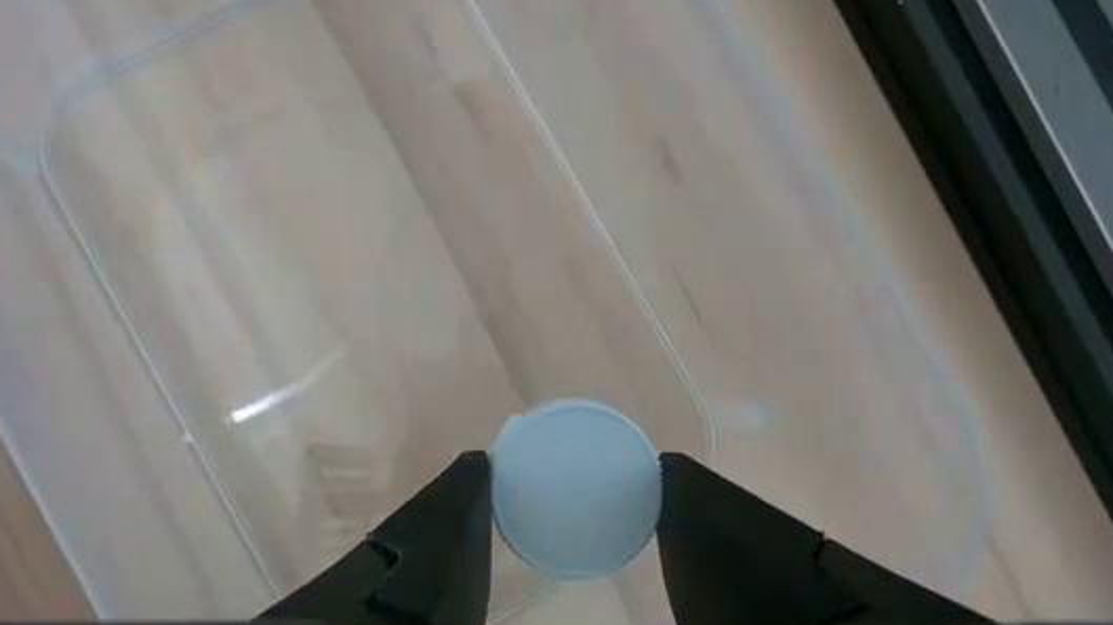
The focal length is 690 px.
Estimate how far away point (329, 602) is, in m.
0.061
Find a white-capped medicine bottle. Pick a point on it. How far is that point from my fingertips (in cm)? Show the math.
Where the fingertips would meet: pixel (584, 480), depth: about 10.9 cm
White-capped medicine bottle: pixel (573, 491), depth: about 10.3 cm
Forward = object depth - fingertip depth = 10.3 - 10.9 = -0.6 cm
Right of the fingertips: about -0.2 cm
Down from the fingertips: about 0.1 cm
Distance = sqrt(forward^2 + right^2 + down^2) = sqrt((-0.6)^2 + (-0.2)^2 + 0.1^2) = 0.6 cm
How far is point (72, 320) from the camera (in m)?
0.174
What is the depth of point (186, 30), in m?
0.181
